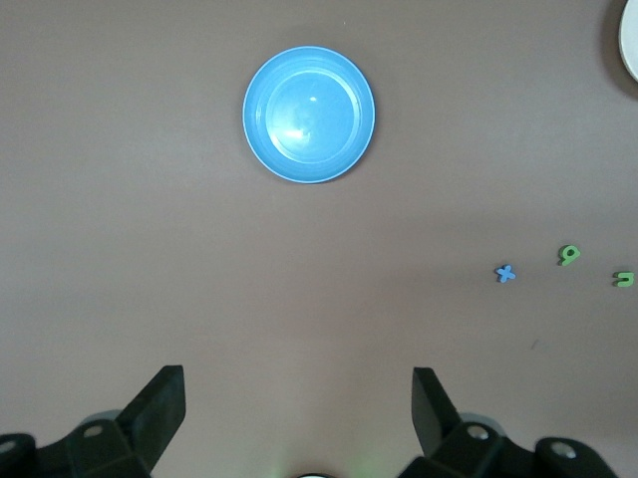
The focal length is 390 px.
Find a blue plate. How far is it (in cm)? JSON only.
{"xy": [309, 104], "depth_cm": 59.6}
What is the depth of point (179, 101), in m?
0.610
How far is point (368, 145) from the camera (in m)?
0.604
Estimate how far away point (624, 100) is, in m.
0.575
